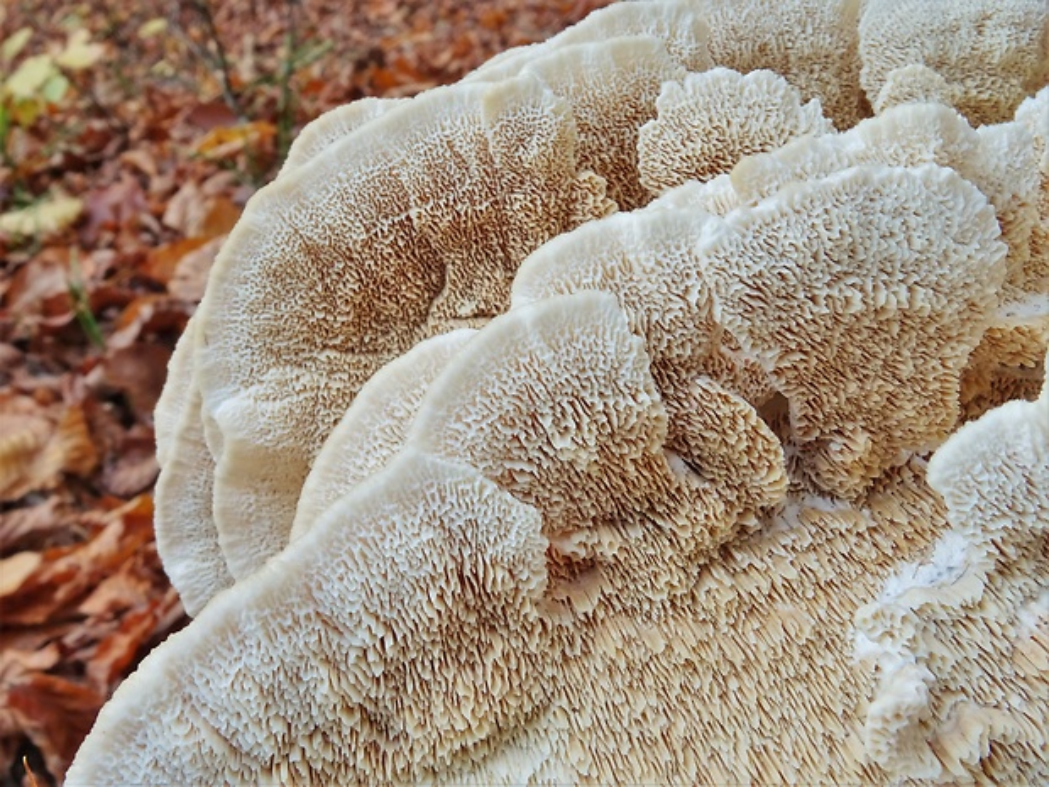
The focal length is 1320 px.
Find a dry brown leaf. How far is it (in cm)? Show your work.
Position in the image: (122, 645)
Edges: (92, 684), (156, 601)
Size in pixels = √((156 - 92)² + (684 - 601)²) = 105 px
True size ≈ 4.7 cm
Distance = focal length × true size / size in pixels = 1320 × 4.7 / 105 = 59.1 cm
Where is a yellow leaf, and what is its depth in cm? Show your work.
Position in the image: (234, 137)
Edges: (193, 148), (276, 129)
Size in pixels = √((276 - 193)² + (148 - 129)²) = 85 px
True size ≈ 6.2 cm
Distance = focal length × true size / size in pixels = 1320 × 6.2 / 85 = 96.3 cm
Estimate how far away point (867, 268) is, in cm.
35.9
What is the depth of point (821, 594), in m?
0.373
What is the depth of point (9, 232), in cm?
95.9
